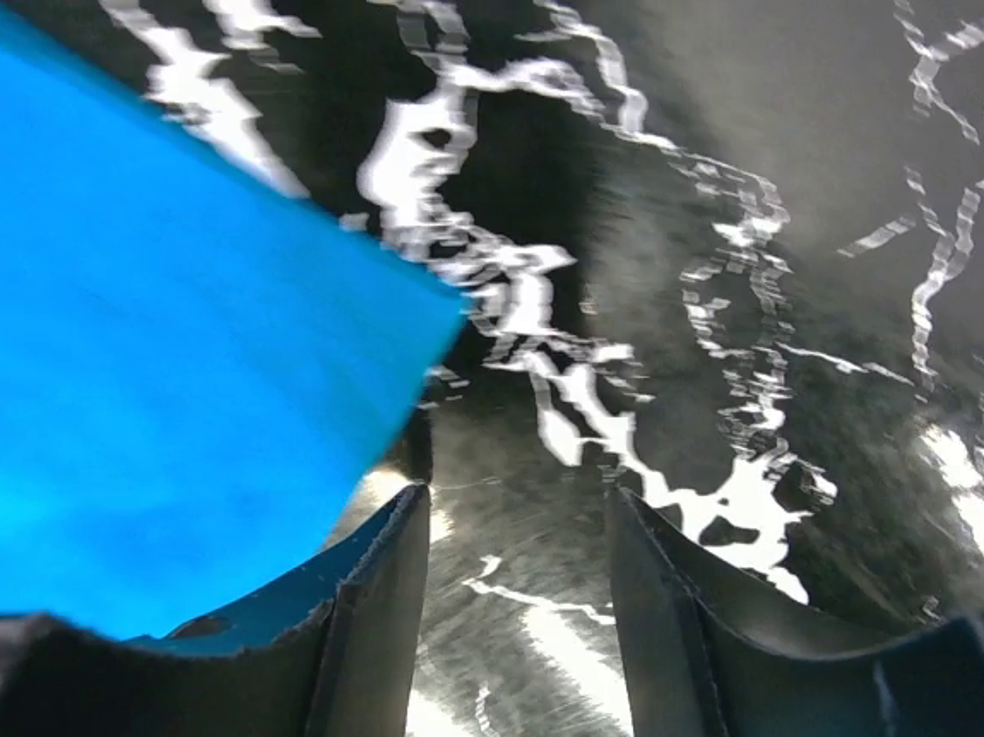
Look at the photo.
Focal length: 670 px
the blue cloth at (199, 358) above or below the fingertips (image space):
Above.
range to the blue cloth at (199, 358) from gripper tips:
7 cm.
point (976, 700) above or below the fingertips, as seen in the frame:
Below.
